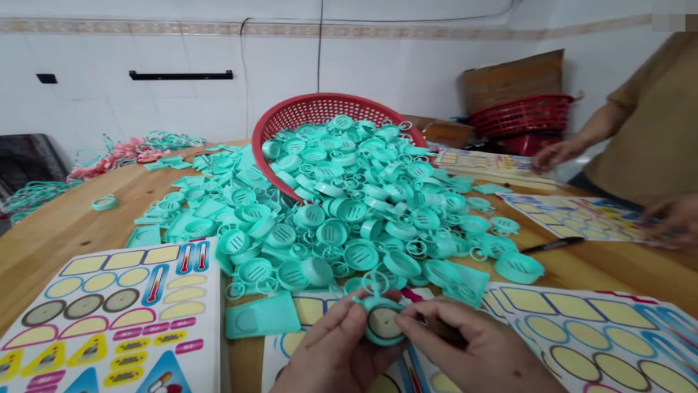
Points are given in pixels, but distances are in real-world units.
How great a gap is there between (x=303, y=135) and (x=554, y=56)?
1736 mm

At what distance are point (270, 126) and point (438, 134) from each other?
50.49 inches

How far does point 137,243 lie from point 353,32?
1.70 m

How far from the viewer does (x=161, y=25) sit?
96.4cm

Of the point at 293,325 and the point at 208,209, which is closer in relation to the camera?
the point at 293,325

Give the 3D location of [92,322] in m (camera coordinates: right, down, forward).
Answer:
(-0.278, 0.185, 0.230)

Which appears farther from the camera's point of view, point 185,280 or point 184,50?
point 184,50

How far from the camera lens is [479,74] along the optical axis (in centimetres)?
153.6

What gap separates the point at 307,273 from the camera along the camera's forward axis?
0.33 m

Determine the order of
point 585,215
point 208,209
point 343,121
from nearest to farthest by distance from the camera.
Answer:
1. point 208,209
2. point 343,121
3. point 585,215

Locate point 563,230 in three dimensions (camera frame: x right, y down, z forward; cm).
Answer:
(40.3, 8.2, 61.0)

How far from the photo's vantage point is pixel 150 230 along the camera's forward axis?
1.320 feet

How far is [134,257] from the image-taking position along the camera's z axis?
31.7cm

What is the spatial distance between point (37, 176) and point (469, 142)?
2928mm

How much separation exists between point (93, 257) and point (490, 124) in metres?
2.08

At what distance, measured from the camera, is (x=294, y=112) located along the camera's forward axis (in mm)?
563

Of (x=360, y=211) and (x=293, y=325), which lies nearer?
(x=293, y=325)

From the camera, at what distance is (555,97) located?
1676 mm

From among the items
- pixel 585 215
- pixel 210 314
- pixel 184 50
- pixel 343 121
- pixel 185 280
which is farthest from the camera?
pixel 184 50

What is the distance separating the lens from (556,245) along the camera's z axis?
0.54 m

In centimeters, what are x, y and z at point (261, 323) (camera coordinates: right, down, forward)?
(-10.5, 19.6, 29.4)

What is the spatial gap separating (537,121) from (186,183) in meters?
1.93

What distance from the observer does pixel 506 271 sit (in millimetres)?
450
